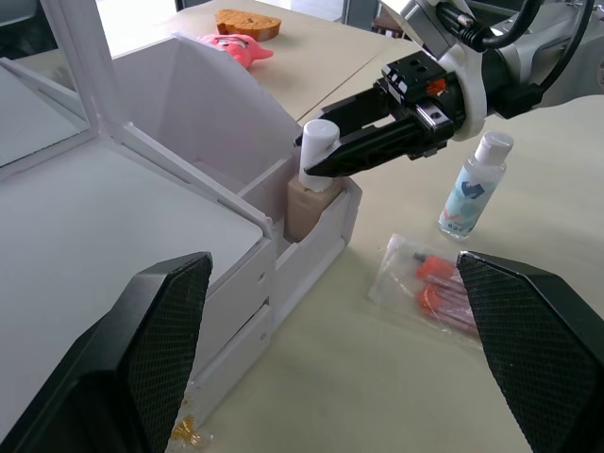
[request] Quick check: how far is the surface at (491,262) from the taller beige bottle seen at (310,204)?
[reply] 19.0 cm.
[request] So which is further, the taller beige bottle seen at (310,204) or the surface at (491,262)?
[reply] The taller beige bottle seen at (310,204).
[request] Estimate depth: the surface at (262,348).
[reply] 24.3 cm.
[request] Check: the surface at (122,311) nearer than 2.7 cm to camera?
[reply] No.
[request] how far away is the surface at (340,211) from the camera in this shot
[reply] 28.3 cm.
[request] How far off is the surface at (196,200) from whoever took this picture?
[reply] 18.9 cm.
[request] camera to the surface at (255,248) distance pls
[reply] 17.4 cm.
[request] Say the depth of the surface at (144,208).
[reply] 18.4 cm.
